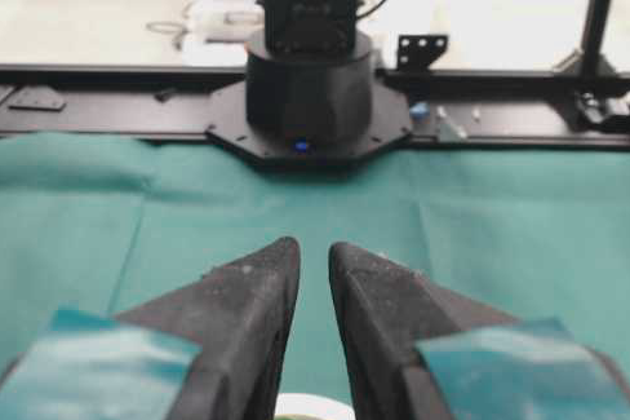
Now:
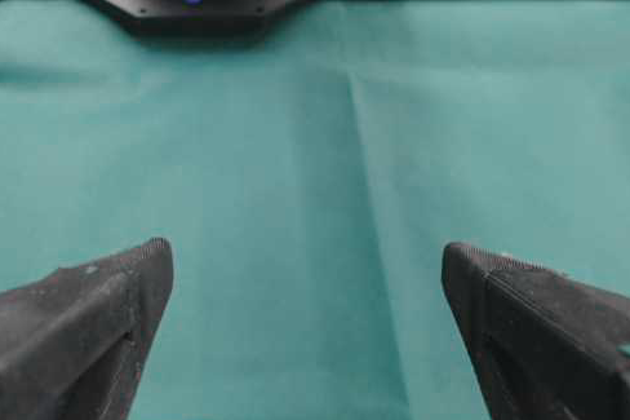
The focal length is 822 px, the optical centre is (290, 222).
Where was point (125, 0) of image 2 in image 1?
[253, 146]
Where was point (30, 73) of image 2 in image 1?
[184, 195]
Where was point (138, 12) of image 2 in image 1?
[263, 154]
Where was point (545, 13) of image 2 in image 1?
[570, 162]
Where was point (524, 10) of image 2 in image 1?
[554, 160]
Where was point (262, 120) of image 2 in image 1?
[353, 231]
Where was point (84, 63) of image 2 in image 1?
[222, 190]
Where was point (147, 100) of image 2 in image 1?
[269, 215]
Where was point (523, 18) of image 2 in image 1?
[552, 165]
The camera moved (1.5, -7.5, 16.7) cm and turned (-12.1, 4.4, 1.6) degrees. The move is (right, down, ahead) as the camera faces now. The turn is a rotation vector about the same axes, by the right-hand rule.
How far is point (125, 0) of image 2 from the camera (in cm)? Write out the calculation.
Same point in image 1: (253, 146)
Lens distortion: small
With the camera's turn undone = (253, 146) rotated by (12.1, -4.4, -1.6) degrees = (181, -34)
Parallax in x = 181 − 125 = 56 px
Pixels from centre = 181 − 290 = -109 px
Depth = (focal length × move right − pixels from centre × move ahead) / parallax = (822 × 1.5 − (-109) × 16.7) / 56 = (1233 − (-1820.3)) / 56 = 3053.3 / 56 = 54.5 cm
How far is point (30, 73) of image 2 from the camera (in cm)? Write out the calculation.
Same point in image 1: (184, 195)
Lens distortion: small
With the camera's turn undone = (184, 195) rotated by (12.1, -4.4, -1.6) degrees = (111, 20)
Parallax in x = 111 − 30 = 81 px
Pixels from centre = 111 − 290 = -179 px
Depth = (focal length × move right − pixels from centre × move ahead) / parallax = (822 × 1.5 − (-179) × 16.7) / 81 = (1233 − (-2989.3)) / 81 = 4222.3 / 81 = 52.1 cm
